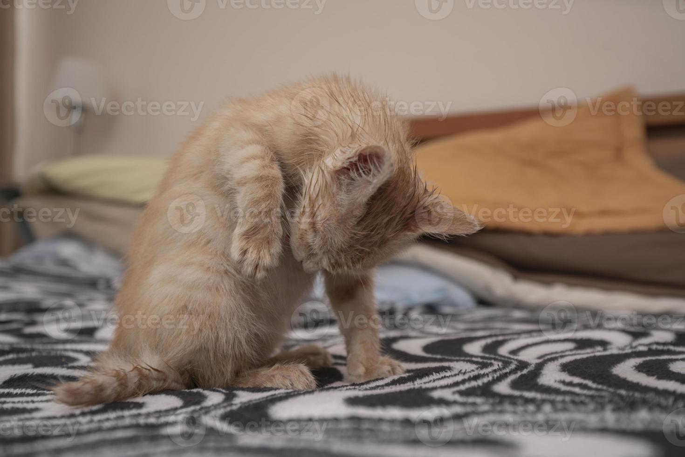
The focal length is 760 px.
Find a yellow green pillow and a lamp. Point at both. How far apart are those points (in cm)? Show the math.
Yellow green pillow: pixel (100, 177), depth ≈ 181.2 cm
Lamp: pixel (77, 92), depth ≈ 235.8 cm
Difference in the image plane ≈ 39.0 cm
Depth difference = 235.8 − 181.2 = 54.6 cm
Straight-line distance = √(difference in the image plane² + depth difference²) = √(39.0² + 54.6²) = 67.1 cm
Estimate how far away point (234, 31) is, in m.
2.140
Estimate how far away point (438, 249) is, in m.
1.409
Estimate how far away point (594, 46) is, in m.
1.704
